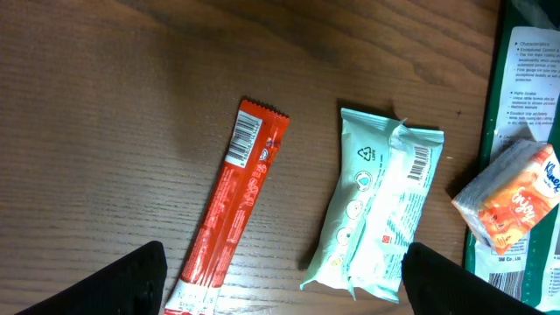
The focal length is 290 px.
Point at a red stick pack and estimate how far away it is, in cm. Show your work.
Pixel: (261, 125)
Edges: (207, 208), (246, 222)
Apparent span = √((246 − 207)² + (222 − 208)²) = 41 px
Actual span ≈ 2.7 cm
Depth = focal length × actual span ÷ apparent span = 290 × 2.7 ÷ 41 = 19.1 cm
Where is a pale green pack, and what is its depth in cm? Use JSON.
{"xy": [391, 152], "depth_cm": 18.4}
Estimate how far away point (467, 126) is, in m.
0.222
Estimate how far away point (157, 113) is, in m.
0.173
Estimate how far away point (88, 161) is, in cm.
16.9
